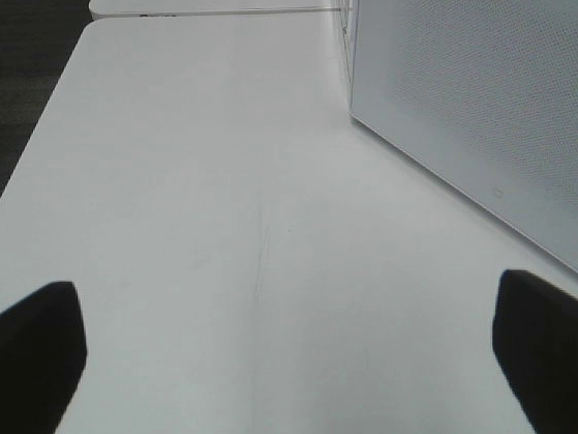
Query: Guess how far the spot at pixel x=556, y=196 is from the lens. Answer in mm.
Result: Estimated at 375 millimeters.
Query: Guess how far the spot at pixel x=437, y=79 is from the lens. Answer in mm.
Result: Estimated at 408 millimeters.
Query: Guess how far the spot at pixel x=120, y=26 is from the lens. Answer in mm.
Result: Estimated at 690 millimeters.
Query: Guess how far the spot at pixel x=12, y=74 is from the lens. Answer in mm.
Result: Estimated at 1868 millimeters.
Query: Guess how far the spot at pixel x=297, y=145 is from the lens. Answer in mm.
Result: Estimated at 520 millimeters.
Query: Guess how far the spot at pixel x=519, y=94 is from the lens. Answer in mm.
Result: Estimated at 354 millimeters.
